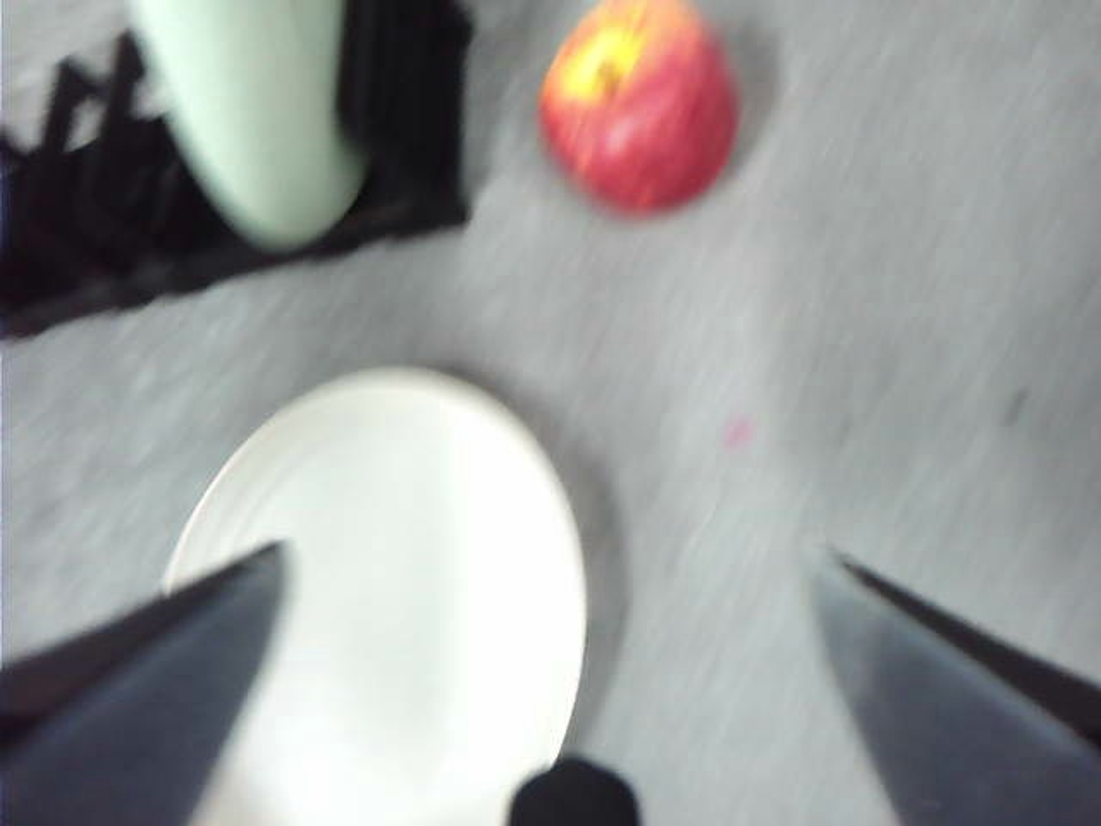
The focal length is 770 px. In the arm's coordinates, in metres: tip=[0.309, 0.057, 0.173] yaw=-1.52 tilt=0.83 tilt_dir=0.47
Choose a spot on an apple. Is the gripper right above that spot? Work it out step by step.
Apple: pixel (640, 104)
Where the gripper would land: (744, 640)
Offset right in the image ≈ -0.010 m
Offset up in the image ≈ 0.175 m
Image right, in the arm's axes = (cos(yaw), sin(yaw)) = (cos(-1.52), sin(-1.52)) = (0.051, -0.999)
Image up, in the arm's axes = (-sin(yaw), cos(yaw)) = (0.999, 0.051)
Move = offset right * image right + offset up * image up = -0.010 * (0.051, -0.999) + 0.175 * (0.999, 0.051) = (0.174, 0.019) m
New position = tip + move = (0.309, 0.057) + (0.174, 0.019) = (0.483, 0.076) m
Distance to move = sqrt(0.174^2 + 0.019^2) = 0.175 m
Lined up (within 0.02 m)? 0.175 >= 0.02, so no
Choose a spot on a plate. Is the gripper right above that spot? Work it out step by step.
Plate: pixel (415, 689)
Where the gripper would land: (744, 640)
Offset right in the image ≈ -0.134 m
Offset up in the image ≈ -0.016 m
Image right, in the arm's axes = (cos(yaw), sin(yaw)) = (cos(-1.52), sin(-1.52)) = (0.051, -0.999)
Image up, in the arm's axes = (-sin(yaw), cos(yaw)) = (0.999, 0.051)
Move = offset right * image right + offset up * image up = -0.134 * (0.051, -0.999) + (-0.016) * (0.999, 0.051) = (-0.023, 0.133) m
New position = tip + move = (0.309, 0.057) + (-0.023, 0.133) = (0.286, 0.190) m
Distance to move = sqrt((-0.023)^2 + 0.133^2) = 0.135 m
Lined up (within 0.02 m)? 0.135 >= 0.02, so no
